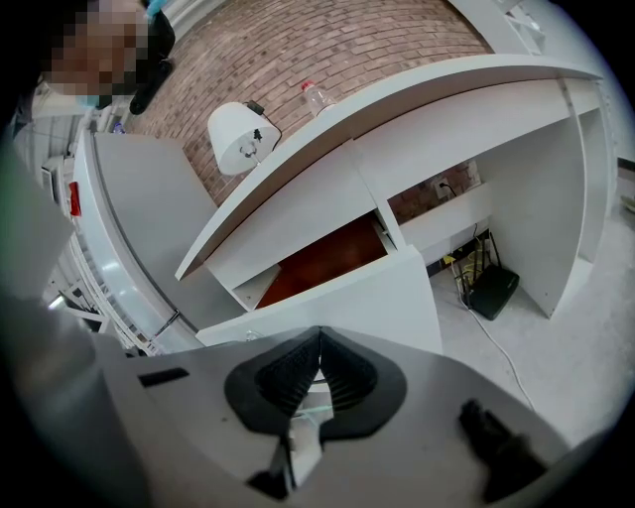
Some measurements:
From the camera's viewpoint, the farther of the spot at (x=416, y=221) and the spot at (x=429, y=144) is the spot at (x=416, y=221).
From the camera's viewpoint, the farther of the spot at (x=283, y=152) and the spot at (x=437, y=211) is the spot at (x=437, y=211).
From the camera's viewpoint, the farther of the spot at (x=345, y=125) and the spot at (x=244, y=152) is the spot at (x=244, y=152).
The z-distance from the camera to the spot at (x=440, y=165) is 13cm.
The distance separating the spot at (x=283, y=152) and the spot at (x=440, y=165) is roughly 17cm.
The vector from the spot at (x=437, y=211) to the spot at (x=416, y=221) has a length of 10cm.
